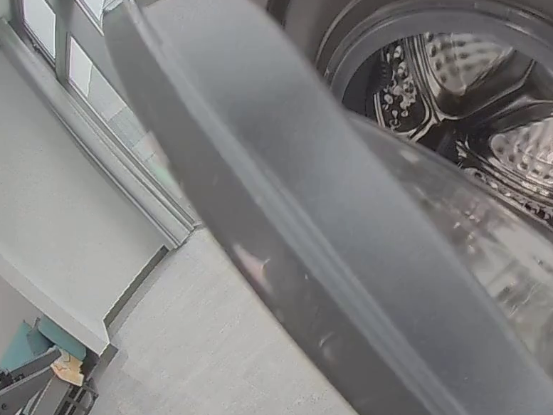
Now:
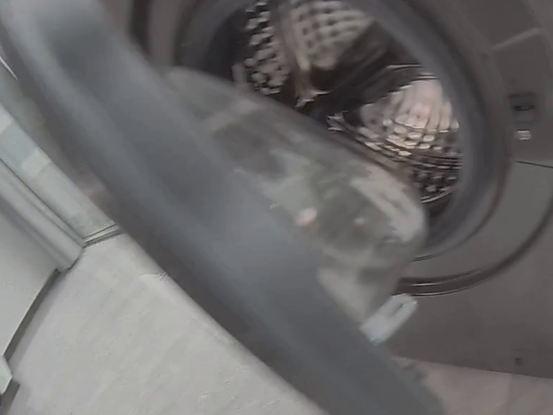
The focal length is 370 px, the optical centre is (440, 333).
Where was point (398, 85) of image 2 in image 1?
[536, 118]
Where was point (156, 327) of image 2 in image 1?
[260, 322]
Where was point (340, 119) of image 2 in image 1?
[466, 146]
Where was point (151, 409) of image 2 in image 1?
[246, 402]
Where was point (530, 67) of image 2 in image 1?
out of view
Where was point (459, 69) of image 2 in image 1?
out of view
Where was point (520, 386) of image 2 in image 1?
out of view
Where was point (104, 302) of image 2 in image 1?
[210, 288]
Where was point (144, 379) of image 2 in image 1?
[243, 370]
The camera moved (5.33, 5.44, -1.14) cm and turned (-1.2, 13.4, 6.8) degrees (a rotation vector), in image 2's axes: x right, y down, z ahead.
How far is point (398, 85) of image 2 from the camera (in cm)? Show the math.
In image 1: (536, 118)
Lens distortion: too large to triangulate
Estimated depth ≈ 53.4 cm
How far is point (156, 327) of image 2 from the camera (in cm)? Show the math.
In image 1: (260, 322)
Lens distortion: too large to triangulate
Estimated depth ≈ 117.4 cm
